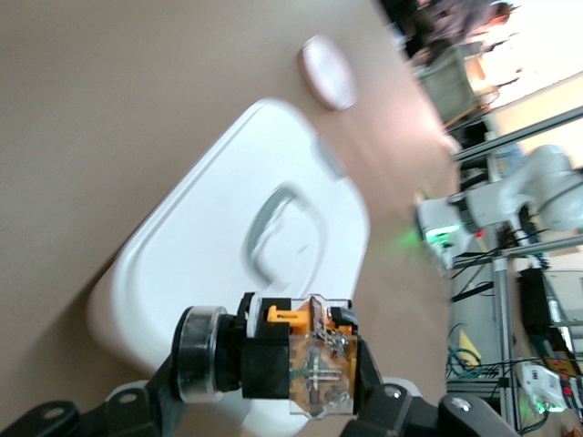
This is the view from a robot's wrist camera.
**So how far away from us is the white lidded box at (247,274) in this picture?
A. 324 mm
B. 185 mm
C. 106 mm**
A.

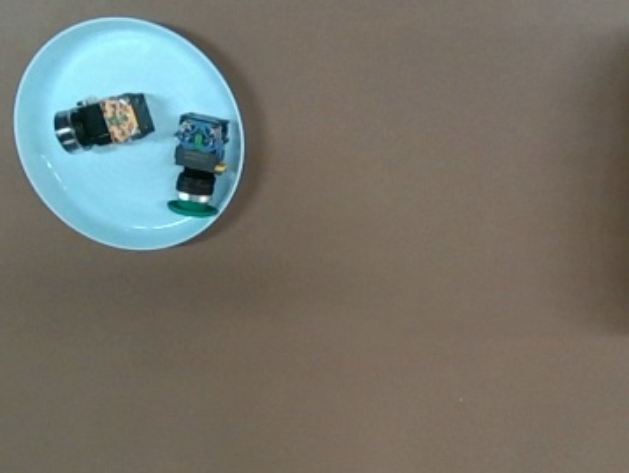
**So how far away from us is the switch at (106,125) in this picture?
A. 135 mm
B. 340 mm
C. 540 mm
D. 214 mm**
C.

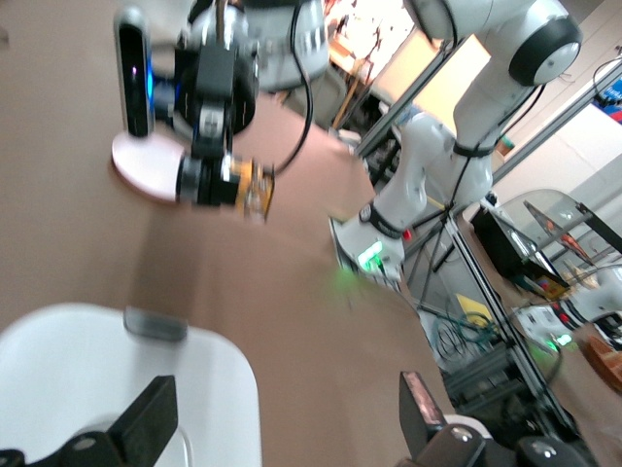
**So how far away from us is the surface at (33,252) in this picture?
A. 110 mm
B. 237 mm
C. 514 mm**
C.

